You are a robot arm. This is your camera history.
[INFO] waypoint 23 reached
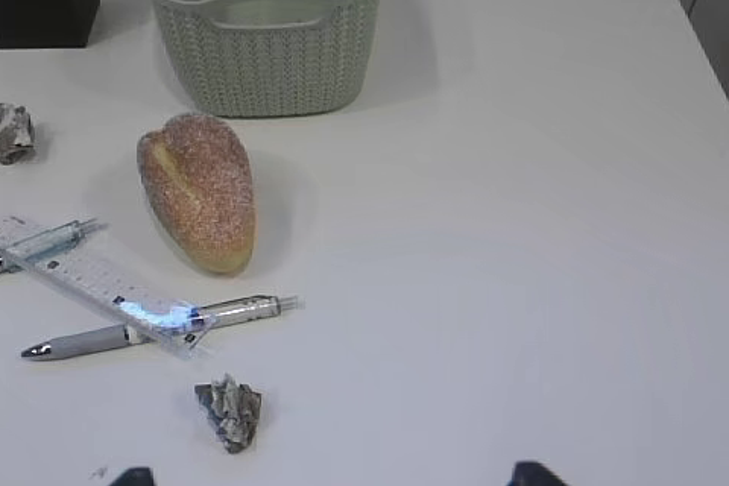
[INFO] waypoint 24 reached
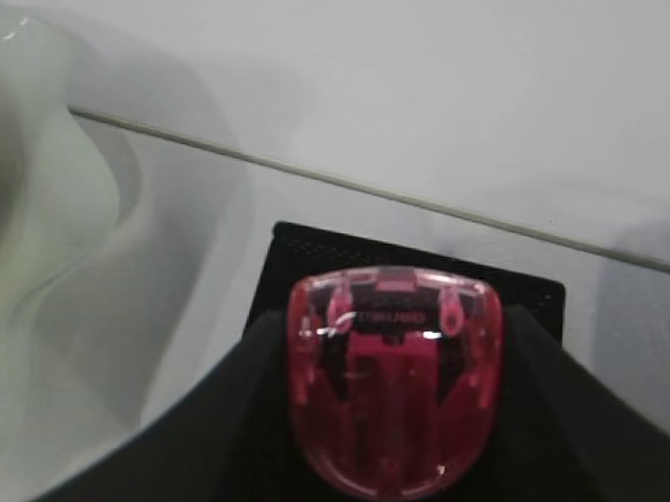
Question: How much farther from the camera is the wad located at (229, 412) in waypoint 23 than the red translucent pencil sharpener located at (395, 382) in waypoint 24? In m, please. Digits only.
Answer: 0.256

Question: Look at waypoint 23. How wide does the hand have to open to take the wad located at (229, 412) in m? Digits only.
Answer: 0.028

